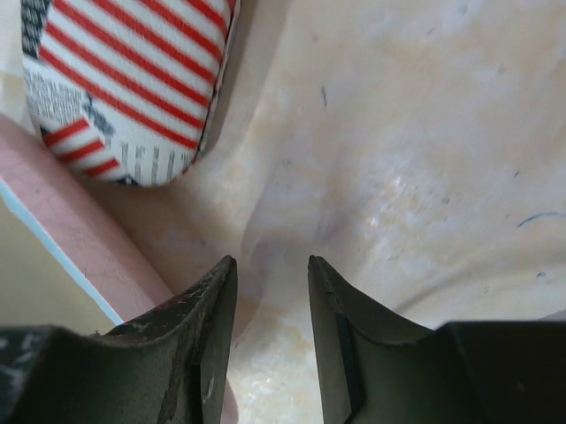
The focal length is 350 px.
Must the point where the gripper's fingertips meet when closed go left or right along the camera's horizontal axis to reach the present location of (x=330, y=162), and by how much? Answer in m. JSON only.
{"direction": "right", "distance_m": 0.023}

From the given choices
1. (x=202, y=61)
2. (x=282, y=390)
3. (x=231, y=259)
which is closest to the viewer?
(x=202, y=61)

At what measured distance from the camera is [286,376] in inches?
7.42

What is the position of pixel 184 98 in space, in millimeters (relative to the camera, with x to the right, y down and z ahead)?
(-32, -38, 114)

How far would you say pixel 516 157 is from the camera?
0.136 m

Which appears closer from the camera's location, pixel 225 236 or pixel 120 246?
pixel 120 246

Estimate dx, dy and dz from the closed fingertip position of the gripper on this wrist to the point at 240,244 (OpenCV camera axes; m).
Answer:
(-0.016, -0.006, 0.014)

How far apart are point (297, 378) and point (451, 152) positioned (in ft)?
0.454

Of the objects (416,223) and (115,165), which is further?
(416,223)

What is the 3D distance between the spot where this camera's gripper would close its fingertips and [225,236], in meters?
0.028

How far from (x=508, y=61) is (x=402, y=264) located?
0.090 m

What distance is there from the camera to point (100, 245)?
11.8 centimetres

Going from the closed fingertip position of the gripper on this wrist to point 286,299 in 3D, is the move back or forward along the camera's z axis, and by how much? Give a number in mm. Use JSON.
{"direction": "forward", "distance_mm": 22}

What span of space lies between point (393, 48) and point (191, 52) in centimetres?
7.3

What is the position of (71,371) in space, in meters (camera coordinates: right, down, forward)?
(-0.021, 0.016, 0.034)

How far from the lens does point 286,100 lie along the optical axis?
5.43 inches

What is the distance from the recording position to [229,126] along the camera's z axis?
0.144 m

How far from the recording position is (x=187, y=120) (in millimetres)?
118

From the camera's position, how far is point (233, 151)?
14.7 centimetres

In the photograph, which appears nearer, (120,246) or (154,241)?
(120,246)

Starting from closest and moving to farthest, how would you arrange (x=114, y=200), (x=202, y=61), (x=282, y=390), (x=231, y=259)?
(x=202, y=61) → (x=231, y=259) → (x=114, y=200) → (x=282, y=390)

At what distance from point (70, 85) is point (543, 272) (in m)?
0.199

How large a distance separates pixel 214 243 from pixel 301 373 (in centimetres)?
8.7

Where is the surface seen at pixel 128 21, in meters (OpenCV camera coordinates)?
(-0.045, -0.057, 0.101)

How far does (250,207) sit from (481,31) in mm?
111

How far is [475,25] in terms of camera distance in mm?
122

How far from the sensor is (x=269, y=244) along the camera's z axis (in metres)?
0.161
